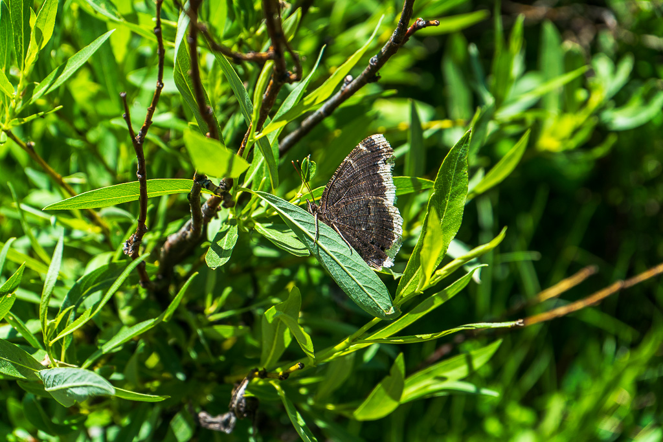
Quick one: the green leaf at pixel (445,215) nearer the lens than the brown twig at pixel (57,180)? Reply YES or NO. -> YES.
Quick one: the surface at (23,48) nearer the lens than the surface at (143,98)? Reply YES or NO. -> YES.
how far away is the surface at (325,164) from the camera in this shot
Report lengths in centimeters. -> 31.1
How far back from the lens is the surface at (136,308), in centimeters? -> 29.2
How much distance lies between the brown twig at pixel (57,180) and the green leaf at pixel (445,215), point to point, in centimeters? -> 16.6
